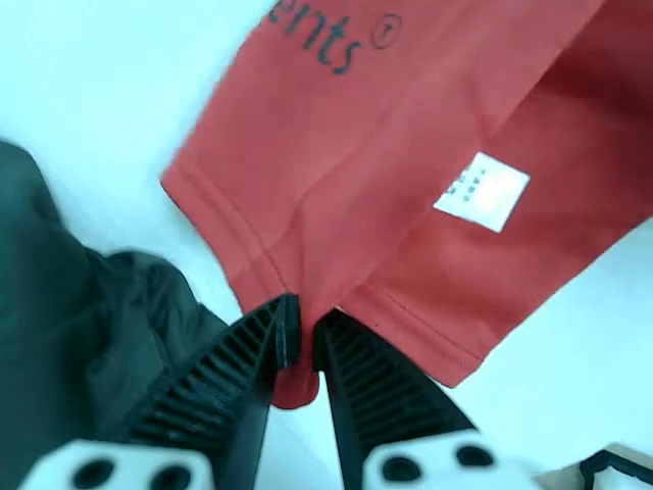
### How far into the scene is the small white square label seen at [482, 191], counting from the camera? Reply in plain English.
By my estimate, the small white square label seen at [482, 191] is 19.5 centimeters from the camera.

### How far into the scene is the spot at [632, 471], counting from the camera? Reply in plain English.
By my estimate, the spot at [632, 471] is 23.9 centimeters from the camera.

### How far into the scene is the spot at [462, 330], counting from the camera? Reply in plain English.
By my estimate, the spot at [462, 330] is 20.8 centimeters from the camera.

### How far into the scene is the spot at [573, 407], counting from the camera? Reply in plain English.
By my estimate, the spot at [573, 407] is 23.2 centimeters from the camera.

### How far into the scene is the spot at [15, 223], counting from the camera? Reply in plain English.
By my estimate, the spot at [15, 223] is 17.3 centimeters from the camera.

